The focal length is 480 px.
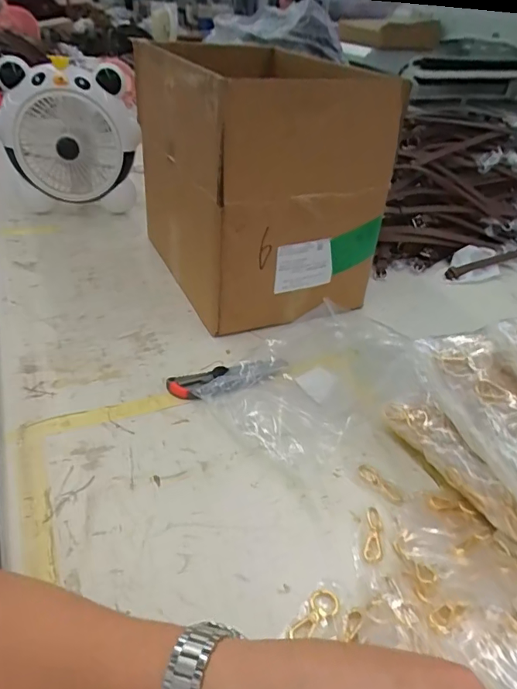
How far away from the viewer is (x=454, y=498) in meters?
0.47

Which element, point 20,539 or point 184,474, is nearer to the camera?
point 20,539

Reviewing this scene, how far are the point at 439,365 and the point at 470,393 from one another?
0.04 metres

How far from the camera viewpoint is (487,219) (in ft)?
3.07

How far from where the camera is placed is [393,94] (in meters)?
0.59

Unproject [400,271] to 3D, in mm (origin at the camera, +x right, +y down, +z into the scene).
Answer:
(257, -132, 871)

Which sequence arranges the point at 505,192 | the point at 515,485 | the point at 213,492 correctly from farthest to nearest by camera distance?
1. the point at 505,192
2. the point at 213,492
3. the point at 515,485

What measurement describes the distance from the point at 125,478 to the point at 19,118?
0.90 m

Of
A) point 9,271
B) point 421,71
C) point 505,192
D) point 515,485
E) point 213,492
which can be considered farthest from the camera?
point 421,71

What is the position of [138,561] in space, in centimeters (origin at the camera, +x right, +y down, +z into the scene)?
(-9.9, 17.9, 39.7)

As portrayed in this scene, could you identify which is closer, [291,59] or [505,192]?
[291,59]

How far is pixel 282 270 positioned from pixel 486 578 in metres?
0.41

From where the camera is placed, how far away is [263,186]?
1.846 feet

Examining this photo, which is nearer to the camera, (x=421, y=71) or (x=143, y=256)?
(x=143, y=256)

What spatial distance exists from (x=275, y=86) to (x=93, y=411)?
1.320 feet

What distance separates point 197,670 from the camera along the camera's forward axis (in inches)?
9.62

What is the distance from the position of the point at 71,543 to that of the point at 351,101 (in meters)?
0.55

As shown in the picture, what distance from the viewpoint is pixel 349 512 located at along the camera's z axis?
45.4 centimetres

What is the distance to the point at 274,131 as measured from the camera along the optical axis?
1.742 ft

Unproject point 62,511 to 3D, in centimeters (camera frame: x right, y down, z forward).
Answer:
(-17.4, 14.8, 42.7)

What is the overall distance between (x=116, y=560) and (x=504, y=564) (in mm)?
317

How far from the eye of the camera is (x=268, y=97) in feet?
1.67

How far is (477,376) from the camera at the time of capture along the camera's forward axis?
430 millimetres
